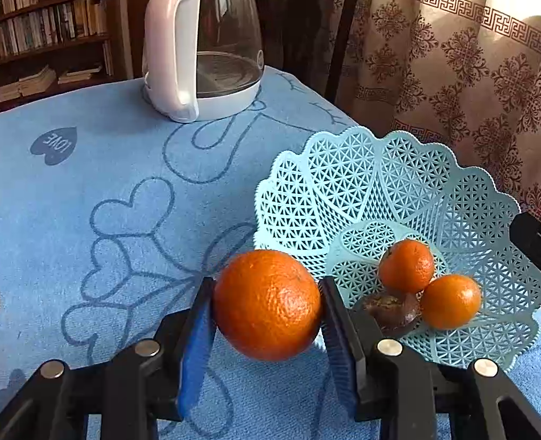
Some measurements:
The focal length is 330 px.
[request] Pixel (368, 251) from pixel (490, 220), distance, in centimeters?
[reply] My estimate is 11.1 centimeters.
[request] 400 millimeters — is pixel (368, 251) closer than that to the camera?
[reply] Yes.
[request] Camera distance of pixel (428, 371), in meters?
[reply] That's 0.065 meters.
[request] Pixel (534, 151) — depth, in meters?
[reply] 0.468 meters.
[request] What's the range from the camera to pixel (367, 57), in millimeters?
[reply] It's roughly 963 millimeters from the lens.
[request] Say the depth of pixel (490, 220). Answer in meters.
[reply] Its depth is about 0.229 meters.
